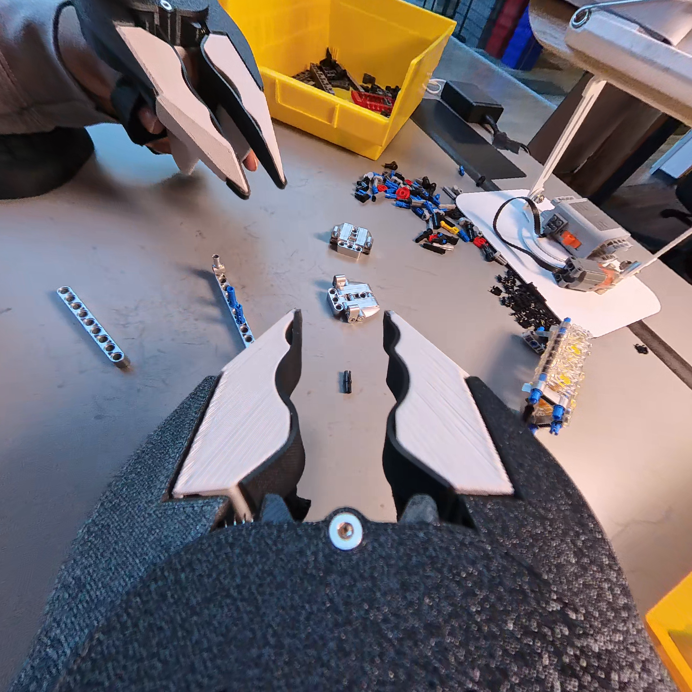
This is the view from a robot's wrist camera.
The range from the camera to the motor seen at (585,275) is 11.4 inches.
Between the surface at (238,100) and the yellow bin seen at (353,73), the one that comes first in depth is the surface at (238,100).
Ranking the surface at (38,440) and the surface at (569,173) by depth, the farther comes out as the surface at (569,173).
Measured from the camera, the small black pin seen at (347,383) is 7.8 inches away.
